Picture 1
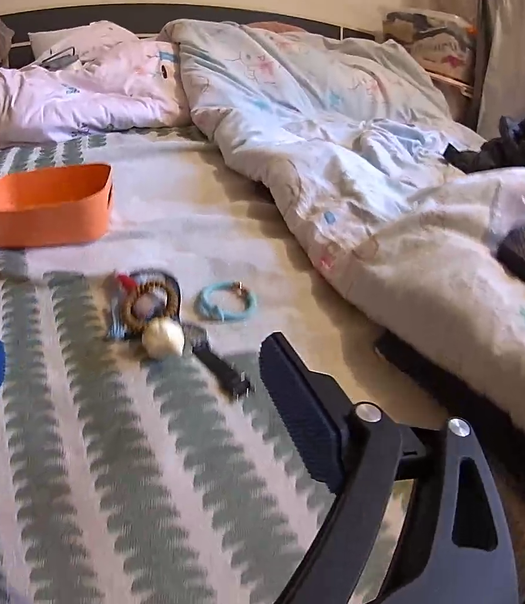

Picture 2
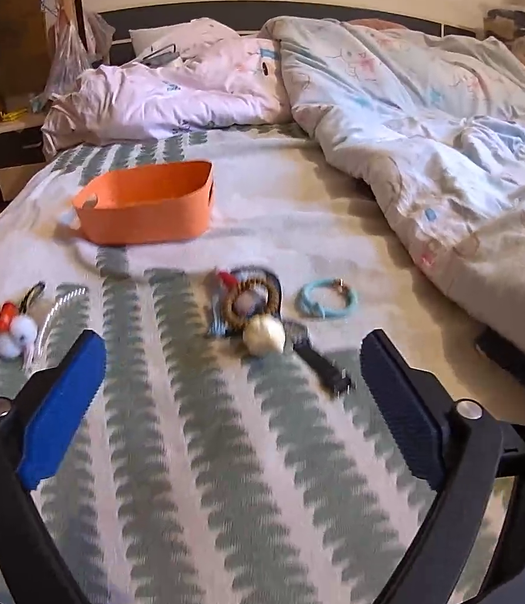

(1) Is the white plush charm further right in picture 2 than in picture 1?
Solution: Yes
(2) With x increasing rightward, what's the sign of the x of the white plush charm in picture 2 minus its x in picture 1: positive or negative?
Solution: Positive
